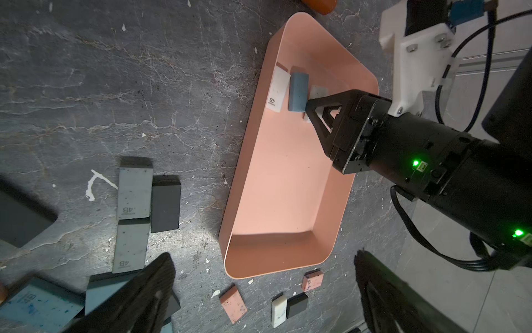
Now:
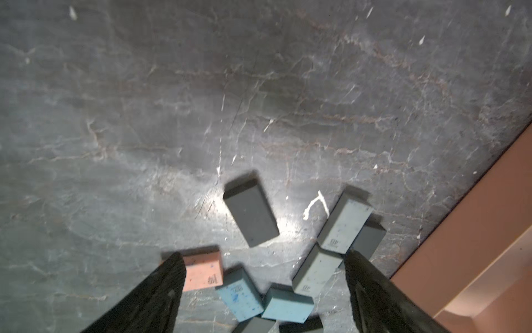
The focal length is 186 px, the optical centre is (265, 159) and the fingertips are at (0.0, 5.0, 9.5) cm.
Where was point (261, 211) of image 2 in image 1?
[13, 208]
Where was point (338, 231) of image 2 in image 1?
[126, 198]
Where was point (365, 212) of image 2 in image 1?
[144, 174]
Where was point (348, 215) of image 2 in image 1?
[128, 182]
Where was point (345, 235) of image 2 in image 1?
[137, 200]
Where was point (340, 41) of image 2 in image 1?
[30, 32]
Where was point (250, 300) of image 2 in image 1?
[55, 303]
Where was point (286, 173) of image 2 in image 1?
[38, 162]
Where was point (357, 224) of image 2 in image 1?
[144, 187]
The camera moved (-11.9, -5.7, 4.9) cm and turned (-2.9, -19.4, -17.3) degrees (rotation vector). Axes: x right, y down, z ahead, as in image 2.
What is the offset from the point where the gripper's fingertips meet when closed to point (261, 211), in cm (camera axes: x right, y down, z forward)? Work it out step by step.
Same point in image 1: (13, 208)
Lens distortion: small
With the camera's turn undone = (13, 208) rotated by (2.9, 19.4, 17.3) degrees = (138, 139)
Disparity in x = 138 − 261 = -123 px
Pixels from centre = 138 − 265 = -127 px
Depth = (focal length × move right − pixels from centre × move ahead) ÷ disparity = (186 × (-11.9) − (-127) × 4.9) ÷ (-123) = (-2213.4 − (-622.3)) ÷ (-123) = -1591.1 ÷ (-123) = 12.9 cm
Right of the camera ≈ -0.3 cm
Down from the camera ≈ 3.4 cm
From the fingertips = (right, down, depth) − fingertips = (-0.3, 3.4, 12.9) − (0.0, 5.0, 9.5) = (-0.3, -1.6, 3.4) cm
Would the fingertips close on that exact spot? no
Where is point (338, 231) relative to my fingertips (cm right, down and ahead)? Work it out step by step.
Same point in image 1: (126, 198)
Lens distortion: small
With the camera's turn undone = (126, 198) rotated by (2.9, 19.4, 17.3) degrees = (204, 155)
Disparity in x = 204 − 338 = -134 px
Pixels from centre = 204 − 265 = -61 px
Depth = (focal length × move right − pixels from centre × move ahead) ÷ disparity = (186 × (-11.9) − (-61) × 4.9) ÷ (-134) = (-2213.4 − (-298.9)) ÷ (-134) = -1914.5 ÷ (-134) = 14.3 cm
Right of the camera ≈ 5.6 cm
Down from the camera ≈ 5.2 cm
From the fingertips = (right, down, depth) − fingertips = (5.6, 5.2, 14.3) − (0.0, 5.0, 9.5) = (5.6, 0.2, 4.8) cm
Would the fingertips close on that exact spot? no
